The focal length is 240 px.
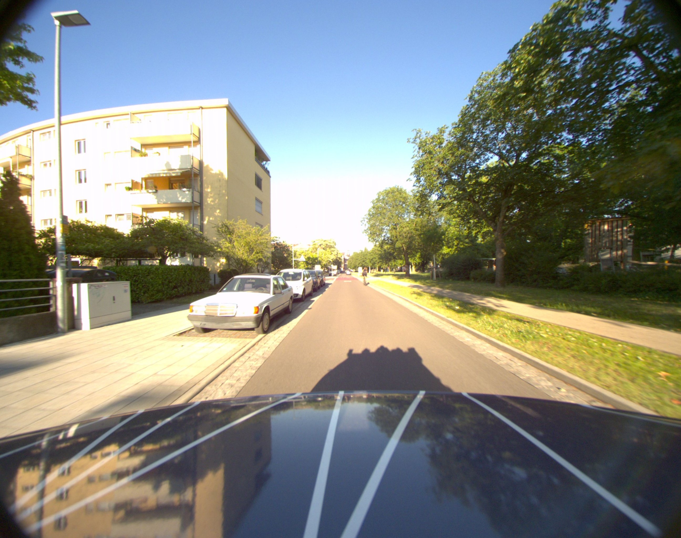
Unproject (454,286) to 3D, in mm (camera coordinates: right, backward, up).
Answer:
(7763, -16535, -1061)

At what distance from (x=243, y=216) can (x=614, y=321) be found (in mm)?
24434

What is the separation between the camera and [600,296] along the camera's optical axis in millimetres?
9325

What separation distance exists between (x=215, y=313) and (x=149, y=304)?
713 cm

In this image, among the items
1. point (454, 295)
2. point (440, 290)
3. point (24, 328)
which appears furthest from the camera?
point (440, 290)

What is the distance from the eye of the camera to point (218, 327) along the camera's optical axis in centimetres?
504

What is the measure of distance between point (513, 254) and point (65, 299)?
61.3 ft

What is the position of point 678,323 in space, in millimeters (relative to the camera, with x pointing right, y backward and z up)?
(7704, -5472, -1180)

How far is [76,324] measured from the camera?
554cm

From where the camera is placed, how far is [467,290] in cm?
1419

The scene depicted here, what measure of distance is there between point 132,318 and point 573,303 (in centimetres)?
1476

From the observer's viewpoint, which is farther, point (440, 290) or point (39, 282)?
point (440, 290)

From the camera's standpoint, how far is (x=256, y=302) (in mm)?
5989

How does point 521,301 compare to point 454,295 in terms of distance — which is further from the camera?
point 454,295

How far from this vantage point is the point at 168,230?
1144cm

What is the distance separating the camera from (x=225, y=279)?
18.2 m

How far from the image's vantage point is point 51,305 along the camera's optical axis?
5350 millimetres

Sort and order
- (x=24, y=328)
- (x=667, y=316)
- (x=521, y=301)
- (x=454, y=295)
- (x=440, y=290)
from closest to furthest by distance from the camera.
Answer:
(x=24, y=328) < (x=667, y=316) < (x=521, y=301) < (x=454, y=295) < (x=440, y=290)

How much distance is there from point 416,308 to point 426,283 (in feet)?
39.8

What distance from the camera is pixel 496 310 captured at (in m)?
8.16

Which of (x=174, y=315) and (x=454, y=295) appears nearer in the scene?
(x=174, y=315)

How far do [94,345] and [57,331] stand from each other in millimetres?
1073

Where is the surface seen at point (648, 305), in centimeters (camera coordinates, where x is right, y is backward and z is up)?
(966, -755, -107)
